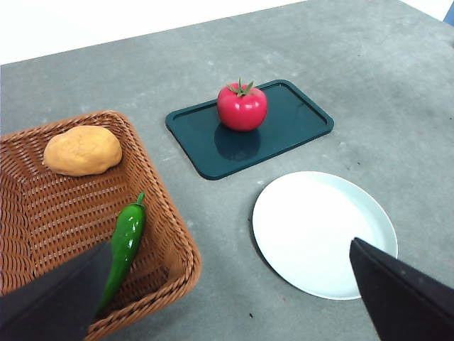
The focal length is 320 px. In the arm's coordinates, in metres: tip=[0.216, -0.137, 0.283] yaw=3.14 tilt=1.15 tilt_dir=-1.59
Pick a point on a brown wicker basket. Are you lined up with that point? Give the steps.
Brown wicker basket: at (55, 216)
Going straight down, the gripper lands: below the image
Offset right in the image: about -0.215 m
Offset up in the image: about 0.185 m
Image right, in the arm's axes = (cos(yaw), sin(yaw)) = (cos(3.14), sin(3.14)) = (-1.000, 0.002)
Image up, in the arm's axes = (-sin(yaw), cos(yaw)) = (-0.002, -1.000)
Move = offset right * image right + offset up * image up = -0.215 * (-1.000, 0.002) + 0.185 * (-0.002, -1.000) = (0.215, -0.185) m
Goal = tip + move = (0.216, -0.137) + (0.215, -0.185) = (0.431, -0.322) m
Distance to move = sqrt(0.215^2 + (-0.185)^2) = 0.284 m
Lined up (within 0.02 m)? 0.284 >= 0.02, so no
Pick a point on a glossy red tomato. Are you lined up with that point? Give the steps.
Glossy red tomato: at (242, 108)
Going straight down, the gripper lands: below the image
Offset right in the image: about 0.021 m
Offset up in the image: about 0.360 m
Image right, in the arm's axes = (cos(yaw), sin(yaw)) = (cos(3.14), sin(3.14)) = (-1.000, 0.002)
Image up, in the arm's axes = (-sin(yaw), cos(yaw)) = (-0.002, -1.000)
Move = offset right * image right + offset up * image up = 0.021 * (-1.000, 0.002) + 0.360 * (-0.002, -1.000) = (-0.022, -0.360) m
Goal = tip + move = (0.216, -0.137) + (-0.022, -0.360) = (0.194, -0.497) m
Distance to move = sqrt((-0.022)^2 + (-0.360)^2) = 0.361 m
Lined up (within 0.02 m)? 0.361 >= 0.02, so no
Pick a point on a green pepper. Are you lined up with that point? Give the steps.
Green pepper: at (125, 241)
Going straight down, the gripper lands: below the image
Offset right in the image: about -0.113 m
Offset up in the image: about 0.135 m
Image right, in the arm's axes = (cos(yaw), sin(yaw)) = (cos(3.14), sin(3.14)) = (-1.000, 0.002)
Image up, in the arm's axes = (-sin(yaw), cos(yaw)) = (-0.002, -1.000)
Move = offset right * image right + offset up * image up = -0.113 * (-1.000, 0.002) + 0.135 * (-0.002, -1.000) = (0.113, -0.135) m
Goal = tip + move = (0.216, -0.137) + (0.113, -0.135) = (0.329, -0.272) m
Distance to move = sqrt(0.113^2 + (-0.135)^2) = 0.176 m
Lined up (within 0.02 m)? 0.176 >= 0.02, so no
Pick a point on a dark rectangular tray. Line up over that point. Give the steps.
Dark rectangular tray: at (218, 150)
Going straight down, the gripper lands: below the image
Offset right in the image: about -0.015 m
Offset up in the image: about 0.322 m
Image right, in the arm's axes = (cos(yaw), sin(yaw)) = (cos(3.14), sin(3.14)) = (-1.000, 0.002)
Image up, in the arm's axes = (-sin(yaw), cos(yaw)) = (-0.002, -1.000)
Move = offset right * image right + offset up * image up = -0.015 * (-1.000, 0.002) + 0.322 * (-0.002, -1.000) = (0.014, -0.322) m
Goal = tip + move = (0.216, -0.137) + (0.014, -0.322) = (0.230, -0.459) m
Distance to move = sqrt(0.014^2 + (-0.322)^2) = 0.322 m
Lined up to begin with (within 0.02 m)? 0.322 >= 0.02, so no
